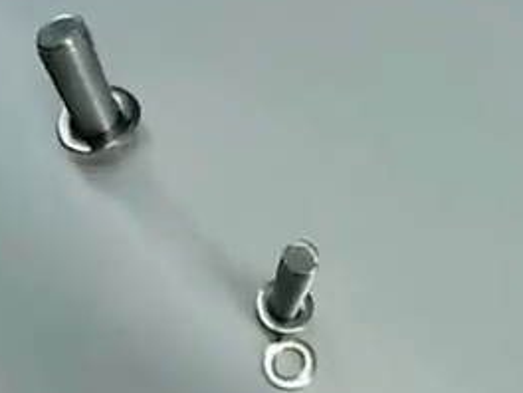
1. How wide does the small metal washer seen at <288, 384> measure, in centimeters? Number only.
1.9
